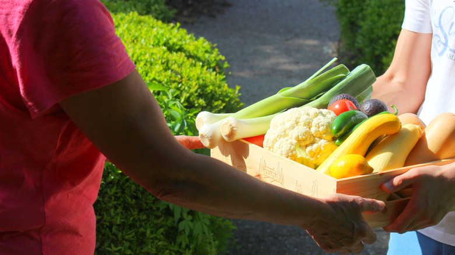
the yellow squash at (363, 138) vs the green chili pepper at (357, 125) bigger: the yellow squash
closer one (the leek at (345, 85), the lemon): the lemon
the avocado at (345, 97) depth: 1.41 m
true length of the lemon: 0.07 m
